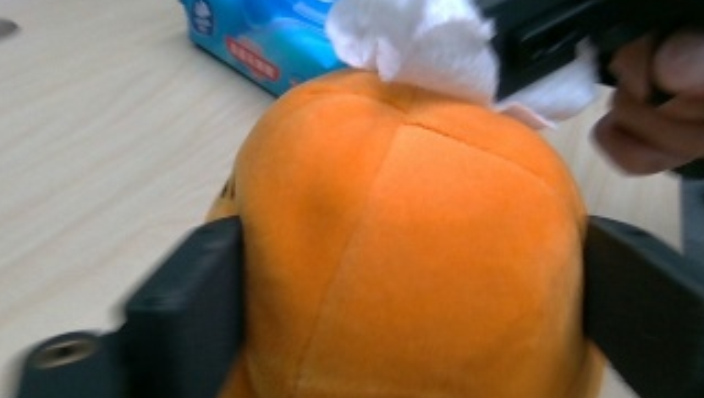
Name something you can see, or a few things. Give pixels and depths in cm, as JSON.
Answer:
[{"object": "ball", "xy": [405, 280], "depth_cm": 7.5}, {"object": "wipe", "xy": [416, 20], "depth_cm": 9.8}]

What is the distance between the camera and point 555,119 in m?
0.122

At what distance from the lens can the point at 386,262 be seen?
76 mm

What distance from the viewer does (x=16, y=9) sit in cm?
41.9

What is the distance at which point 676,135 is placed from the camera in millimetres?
164

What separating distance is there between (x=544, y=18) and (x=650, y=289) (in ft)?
0.214

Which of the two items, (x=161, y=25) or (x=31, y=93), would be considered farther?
(x=161, y=25)

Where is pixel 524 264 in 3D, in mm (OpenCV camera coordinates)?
(29, 11, 79)

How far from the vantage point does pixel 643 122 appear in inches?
6.58

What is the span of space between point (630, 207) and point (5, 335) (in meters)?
0.331

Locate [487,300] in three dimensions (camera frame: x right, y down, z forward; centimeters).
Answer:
(2.2, 1.6, 7.5)

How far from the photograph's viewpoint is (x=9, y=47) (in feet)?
1.215

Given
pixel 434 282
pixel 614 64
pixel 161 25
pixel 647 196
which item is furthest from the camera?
pixel 161 25

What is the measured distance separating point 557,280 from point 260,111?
281 millimetres

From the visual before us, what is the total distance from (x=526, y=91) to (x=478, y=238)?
5.4cm

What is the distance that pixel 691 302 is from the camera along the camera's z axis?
0.060 metres

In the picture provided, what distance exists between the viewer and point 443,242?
0.078 m

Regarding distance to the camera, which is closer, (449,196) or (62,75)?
(449,196)
